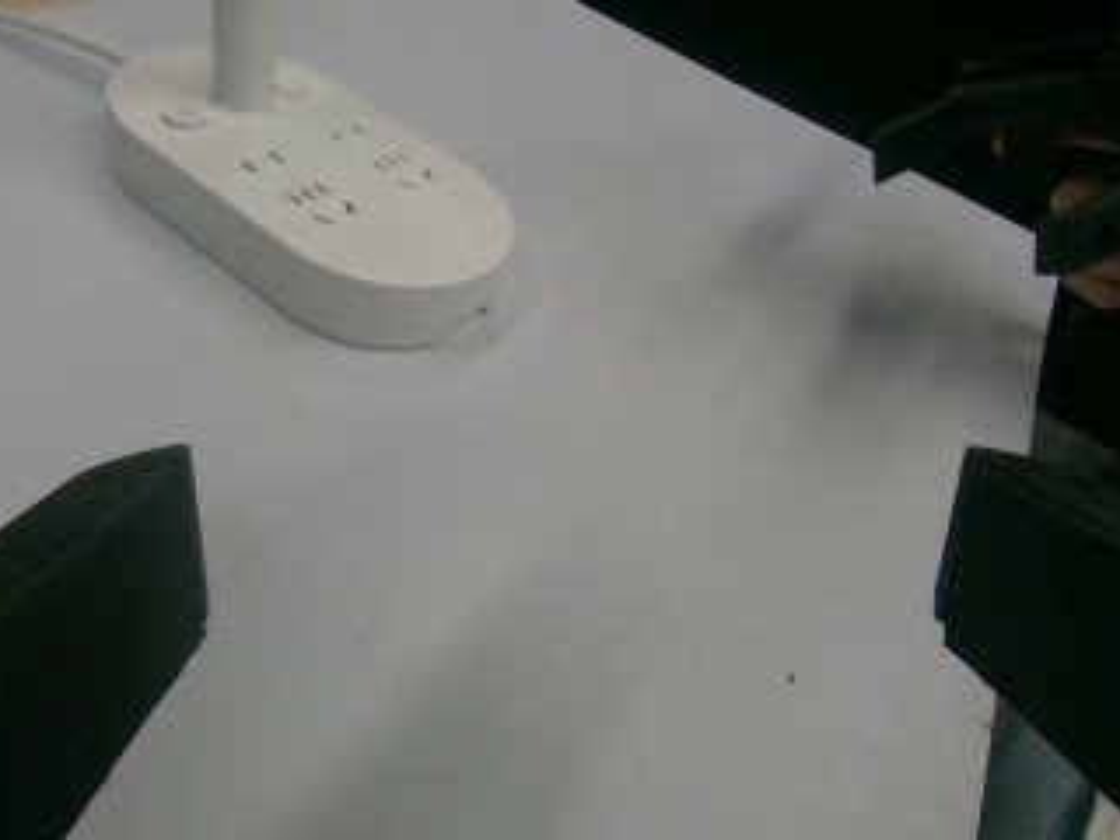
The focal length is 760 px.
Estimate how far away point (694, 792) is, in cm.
19.7
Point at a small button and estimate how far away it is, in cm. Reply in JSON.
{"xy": [183, 117], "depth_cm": 28.3}
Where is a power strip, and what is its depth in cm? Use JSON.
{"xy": [344, 218], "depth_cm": 26.9}
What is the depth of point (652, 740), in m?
0.204
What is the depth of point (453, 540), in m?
0.229
